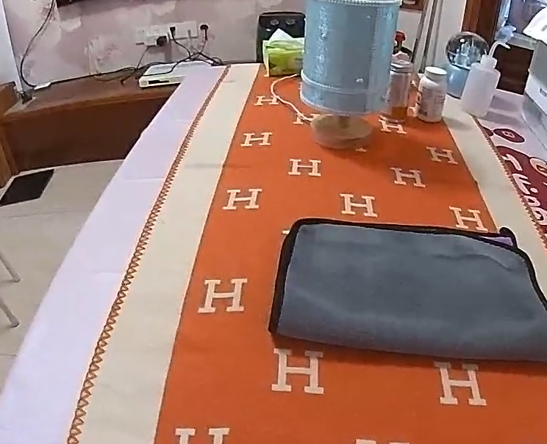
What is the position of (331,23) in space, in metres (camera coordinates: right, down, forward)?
(0.072, -0.281, 0.584)

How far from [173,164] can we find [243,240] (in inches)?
8.80

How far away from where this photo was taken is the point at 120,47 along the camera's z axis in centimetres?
228.5

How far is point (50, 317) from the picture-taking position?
17.59 inches

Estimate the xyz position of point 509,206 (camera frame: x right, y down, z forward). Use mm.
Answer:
(339, -39, 601)

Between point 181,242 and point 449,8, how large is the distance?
187.7 cm

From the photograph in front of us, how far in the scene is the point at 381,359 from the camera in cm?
39.2

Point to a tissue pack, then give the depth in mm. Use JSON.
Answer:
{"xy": [285, 56], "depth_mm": 970}

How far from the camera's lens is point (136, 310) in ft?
1.475

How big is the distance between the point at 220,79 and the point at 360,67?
1.515ft

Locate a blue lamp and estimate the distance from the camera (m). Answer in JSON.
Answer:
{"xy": [348, 56], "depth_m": 0.603}

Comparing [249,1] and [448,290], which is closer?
[448,290]

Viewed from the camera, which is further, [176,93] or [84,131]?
[84,131]

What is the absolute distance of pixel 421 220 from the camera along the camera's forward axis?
564 mm

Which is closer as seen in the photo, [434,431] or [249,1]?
[434,431]

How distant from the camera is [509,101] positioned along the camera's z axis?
966 mm

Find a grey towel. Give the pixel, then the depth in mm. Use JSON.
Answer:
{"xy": [414, 291], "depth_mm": 443}

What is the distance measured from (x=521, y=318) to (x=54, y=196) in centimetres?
213.1

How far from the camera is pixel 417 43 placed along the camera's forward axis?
2.023 m

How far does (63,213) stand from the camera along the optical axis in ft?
6.332
